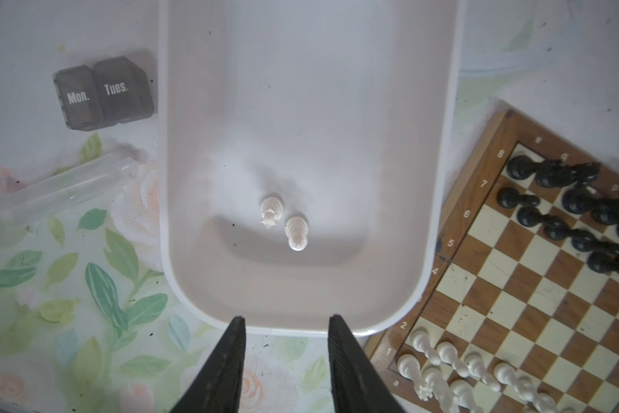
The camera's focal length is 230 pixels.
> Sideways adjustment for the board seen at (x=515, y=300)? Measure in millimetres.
right by 194 mm
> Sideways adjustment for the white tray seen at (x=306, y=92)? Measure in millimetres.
right by 17 mm
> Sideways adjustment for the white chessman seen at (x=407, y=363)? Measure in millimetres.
right by 101 mm
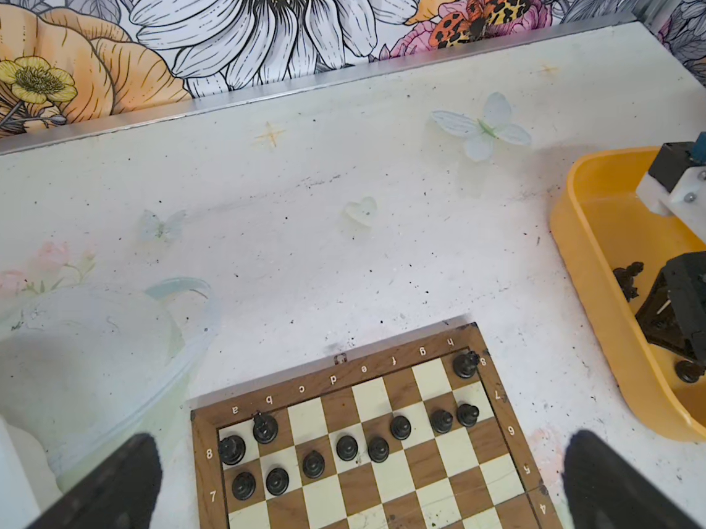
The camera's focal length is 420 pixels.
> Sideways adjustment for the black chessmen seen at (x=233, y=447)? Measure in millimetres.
left by 89 mm
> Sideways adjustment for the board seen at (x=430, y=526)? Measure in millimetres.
right by 48 mm
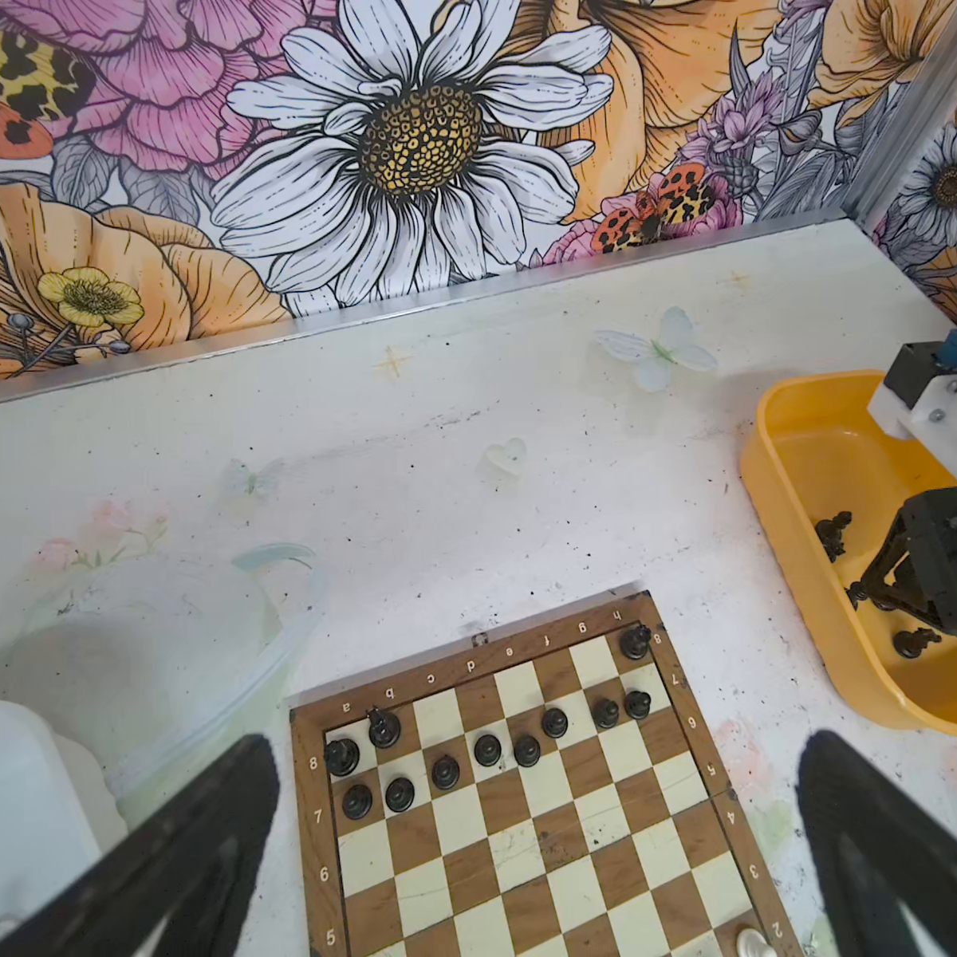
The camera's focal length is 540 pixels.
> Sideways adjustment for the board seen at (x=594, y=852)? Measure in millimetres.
right by 32 mm
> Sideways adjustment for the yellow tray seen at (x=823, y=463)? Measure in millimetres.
right by 249 mm
